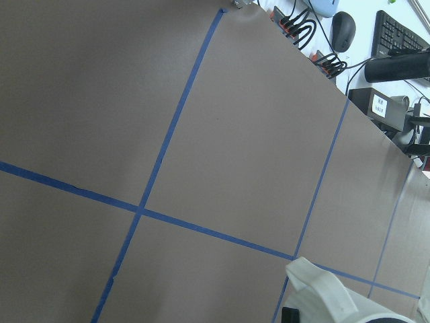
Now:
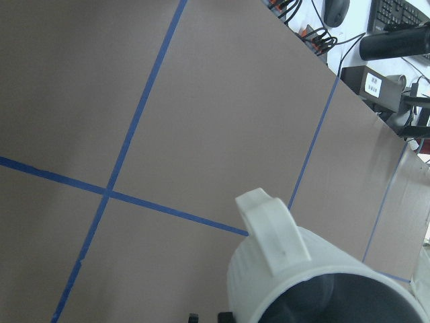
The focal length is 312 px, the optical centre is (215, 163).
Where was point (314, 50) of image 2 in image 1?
[325, 73]
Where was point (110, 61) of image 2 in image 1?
[145, 86]
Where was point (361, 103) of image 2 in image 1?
[370, 123]
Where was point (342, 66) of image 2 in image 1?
[349, 88]
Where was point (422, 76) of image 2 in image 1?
[423, 96]
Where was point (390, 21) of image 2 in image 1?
[392, 46]
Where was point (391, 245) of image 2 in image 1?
[400, 261]
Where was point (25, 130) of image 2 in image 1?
[69, 151]
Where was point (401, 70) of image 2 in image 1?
[403, 91]
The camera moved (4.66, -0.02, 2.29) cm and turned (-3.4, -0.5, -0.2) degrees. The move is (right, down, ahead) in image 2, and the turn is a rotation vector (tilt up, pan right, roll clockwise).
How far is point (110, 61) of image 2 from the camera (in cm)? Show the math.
Same point in image 1: (145, 86)
Lens distortion: small
Corrected for the turn = (145, 86) rotated by (3.4, 0.5, 0.2) degrees = (147, 66)
Disparity in x = 147 - 110 = 37 px
Pixels from centre = 147 - 215 = -68 px
Depth = (focal length * move right - pixels from centre * move ahead) / disparity = (312 * 4.66 - (-68) * 2.29) / 37 = (1453.92 - (-155.72)) / 37 = 1609.64 / 37 = 43.5 cm
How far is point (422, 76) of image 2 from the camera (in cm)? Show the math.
Same point in image 1: (423, 96)
Lens distortion: small
Corrected for the turn = (423, 96) rotated by (3.4, 0.5, 0.2) degrees = (430, 77)
Disparity in x = 430 - 422 = 8 px, too small to triangulate
Depth ~ 116.0 cm
